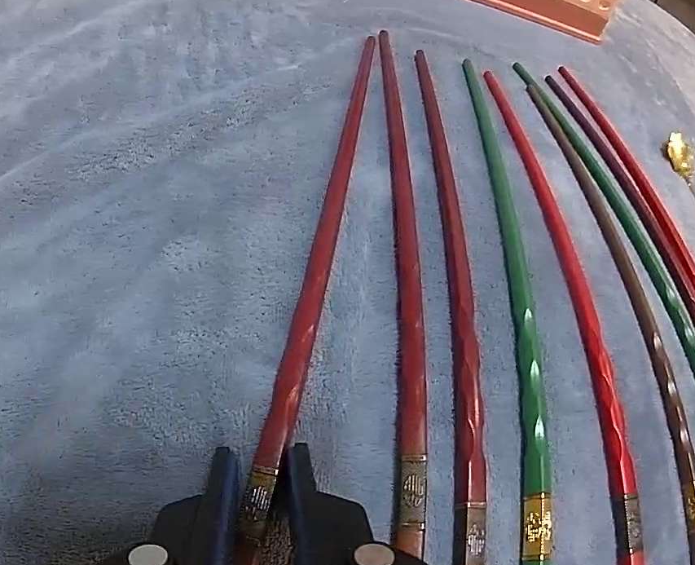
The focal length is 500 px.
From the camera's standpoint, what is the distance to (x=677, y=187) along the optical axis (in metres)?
0.242

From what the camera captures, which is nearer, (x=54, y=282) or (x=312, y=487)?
(x=312, y=487)

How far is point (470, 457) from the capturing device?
132 millimetres

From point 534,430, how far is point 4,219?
18.0 cm

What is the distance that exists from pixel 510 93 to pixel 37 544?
26.6 centimetres

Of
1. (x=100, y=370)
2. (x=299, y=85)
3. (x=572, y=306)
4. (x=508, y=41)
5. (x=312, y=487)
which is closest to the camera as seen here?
(x=312, y=487)

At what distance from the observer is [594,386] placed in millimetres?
157

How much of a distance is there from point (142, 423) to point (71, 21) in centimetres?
20.1

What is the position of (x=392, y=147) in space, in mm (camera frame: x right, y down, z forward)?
(18, -51, 186)

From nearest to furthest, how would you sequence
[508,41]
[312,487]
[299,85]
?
[312,487]
[299,85]
[508,41]

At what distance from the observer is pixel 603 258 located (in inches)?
7.48

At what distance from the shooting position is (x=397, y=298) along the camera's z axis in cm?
15.4

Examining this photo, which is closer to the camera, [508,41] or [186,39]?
[186,39]

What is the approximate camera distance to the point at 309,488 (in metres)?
0.099

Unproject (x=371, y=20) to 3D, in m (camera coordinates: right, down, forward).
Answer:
(0.018, -0.137, 0.238)

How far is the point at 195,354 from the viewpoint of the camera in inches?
5.09

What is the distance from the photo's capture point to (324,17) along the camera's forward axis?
0.230 m

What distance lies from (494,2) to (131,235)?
28.5 cm

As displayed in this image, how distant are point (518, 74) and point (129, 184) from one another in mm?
209

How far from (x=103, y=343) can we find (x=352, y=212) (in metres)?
0.089

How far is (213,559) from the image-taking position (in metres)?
0.073

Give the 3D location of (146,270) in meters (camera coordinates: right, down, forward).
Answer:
(-0.058, -0.004, 0.138)
